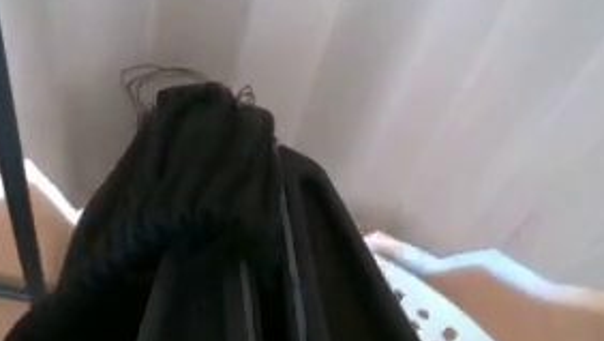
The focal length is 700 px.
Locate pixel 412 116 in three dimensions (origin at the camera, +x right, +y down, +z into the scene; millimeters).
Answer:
(127, -63, 858)

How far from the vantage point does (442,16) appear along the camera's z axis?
2.403 ft

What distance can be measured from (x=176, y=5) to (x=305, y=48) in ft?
0.49

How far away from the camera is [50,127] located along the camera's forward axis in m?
0.90

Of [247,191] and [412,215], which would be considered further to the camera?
[412,215]

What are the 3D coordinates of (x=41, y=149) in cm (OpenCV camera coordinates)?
(-37.4, -3.1, 96.0)

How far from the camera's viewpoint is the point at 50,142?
3.058ft

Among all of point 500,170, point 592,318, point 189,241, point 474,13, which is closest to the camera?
point 189,241

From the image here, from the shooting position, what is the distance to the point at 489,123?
0.86m

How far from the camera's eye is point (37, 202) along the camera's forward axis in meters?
1.06

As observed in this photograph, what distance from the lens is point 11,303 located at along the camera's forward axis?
0.98m

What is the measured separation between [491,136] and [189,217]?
829 millimetres

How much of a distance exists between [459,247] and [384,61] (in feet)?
1.36

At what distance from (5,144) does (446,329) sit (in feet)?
1.65

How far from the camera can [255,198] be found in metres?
0.09

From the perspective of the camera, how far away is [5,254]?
1.02 m

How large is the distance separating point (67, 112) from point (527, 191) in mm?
612

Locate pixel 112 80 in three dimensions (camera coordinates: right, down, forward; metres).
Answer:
(-0.231, -0.109, 0.826)

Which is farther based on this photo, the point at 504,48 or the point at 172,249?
the point at 504,48

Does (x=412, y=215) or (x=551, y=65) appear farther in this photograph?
(x=412, y=215)

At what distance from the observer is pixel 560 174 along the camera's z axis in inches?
36.95

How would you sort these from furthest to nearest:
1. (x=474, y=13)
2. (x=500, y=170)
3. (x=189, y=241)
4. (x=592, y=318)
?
(x=592, y=318), (x=500, y=170), (x=474, y=13), (x=189, y=241)

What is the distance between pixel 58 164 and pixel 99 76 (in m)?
0.21
